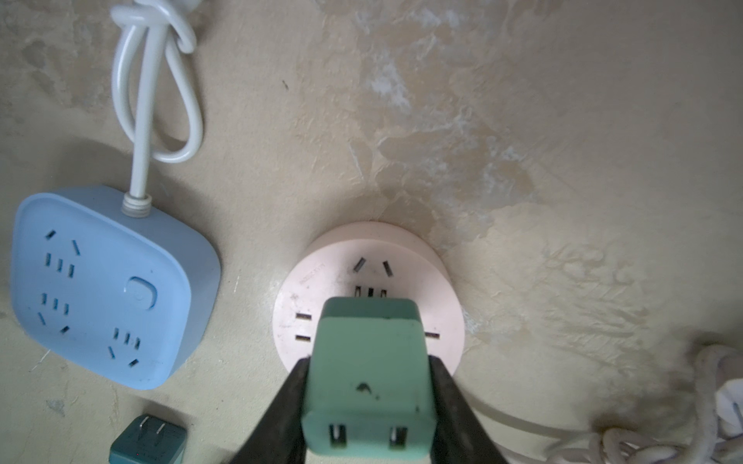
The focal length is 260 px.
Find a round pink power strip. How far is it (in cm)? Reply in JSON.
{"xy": [367, 260], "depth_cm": 14.0}
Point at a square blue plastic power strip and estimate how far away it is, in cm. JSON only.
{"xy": [114, 279], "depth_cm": 13.6}
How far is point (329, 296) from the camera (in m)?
0.147
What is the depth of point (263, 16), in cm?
12.6
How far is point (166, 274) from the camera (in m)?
0.134
